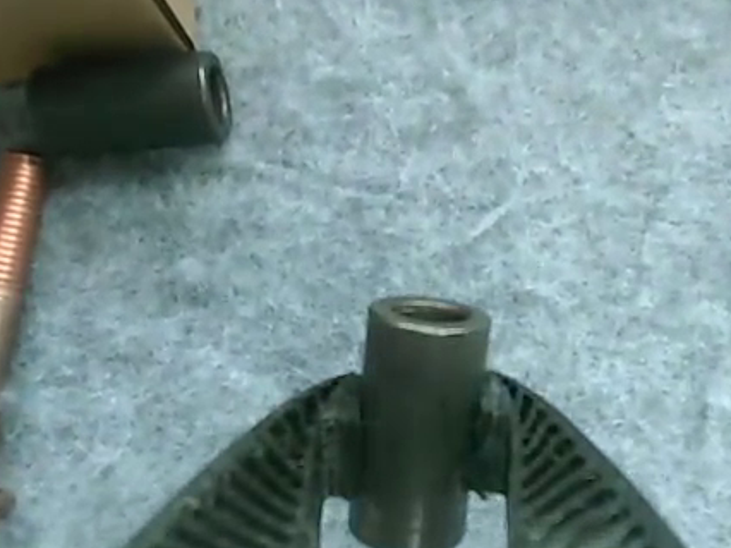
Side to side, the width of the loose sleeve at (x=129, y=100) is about 0.020 m.
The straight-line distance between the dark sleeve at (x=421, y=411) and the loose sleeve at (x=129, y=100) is 0.085 m.
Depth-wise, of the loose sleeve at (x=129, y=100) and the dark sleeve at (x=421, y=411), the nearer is the dark sleeve.
